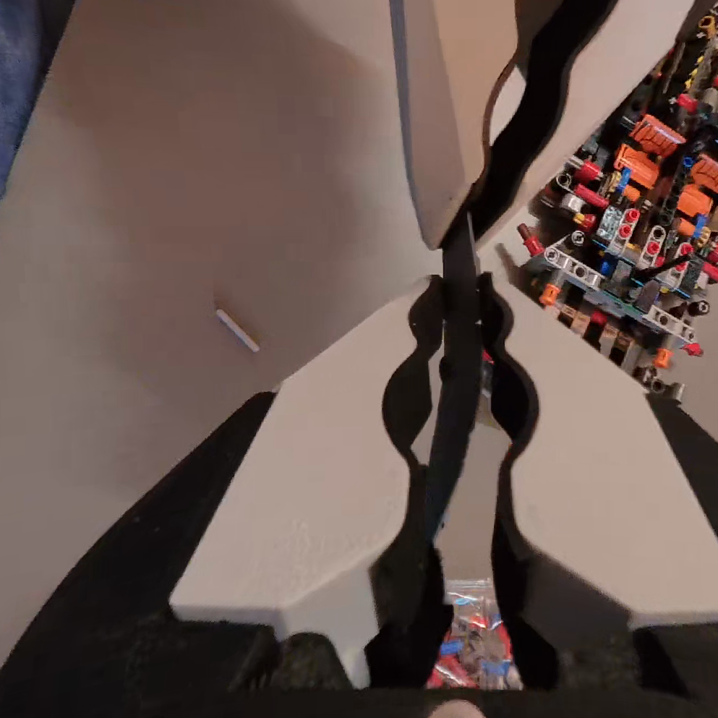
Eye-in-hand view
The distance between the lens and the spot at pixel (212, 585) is 0.071 m.
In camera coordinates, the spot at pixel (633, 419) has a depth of 0.083 m.
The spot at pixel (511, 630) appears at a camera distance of 0.262 m.
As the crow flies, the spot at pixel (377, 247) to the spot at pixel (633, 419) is 0.203 m.
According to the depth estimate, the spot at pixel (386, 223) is 0.275 m from the camera.
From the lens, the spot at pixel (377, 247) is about 0.274 m away.
